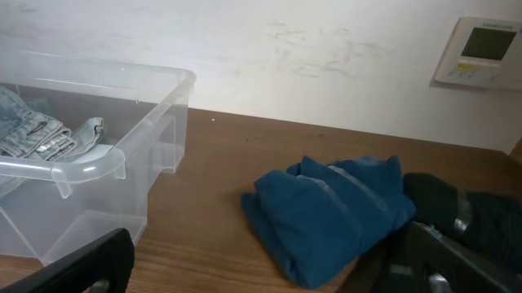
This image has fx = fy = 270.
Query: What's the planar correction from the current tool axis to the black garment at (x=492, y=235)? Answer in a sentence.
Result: It's 285 millimetres to the right and 163 millimetres down in the gripper's frame.
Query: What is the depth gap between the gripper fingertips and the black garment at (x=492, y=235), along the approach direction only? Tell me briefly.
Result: About 177 millimetres along the axis.
